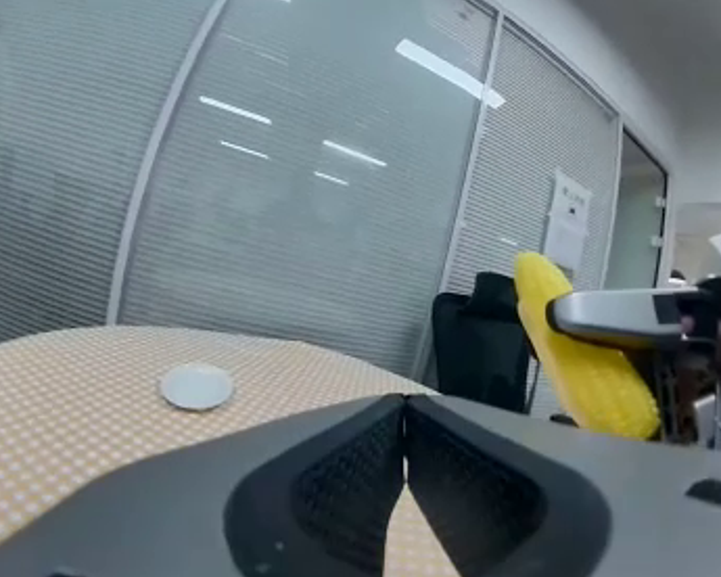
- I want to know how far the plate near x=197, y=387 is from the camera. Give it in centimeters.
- Around 52.7 centimeters.
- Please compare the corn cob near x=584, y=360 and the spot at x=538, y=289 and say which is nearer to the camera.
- The corn cob near x=584, y=360 is closer.
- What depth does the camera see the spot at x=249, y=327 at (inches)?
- 39.9 inches from the camera.
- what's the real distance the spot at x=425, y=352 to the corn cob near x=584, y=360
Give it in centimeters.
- Roughly 108.8 centimeters.
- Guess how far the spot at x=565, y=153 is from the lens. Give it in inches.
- 52.0 inches or so.
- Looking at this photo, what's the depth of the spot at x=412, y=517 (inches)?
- 14.2 inches or so.
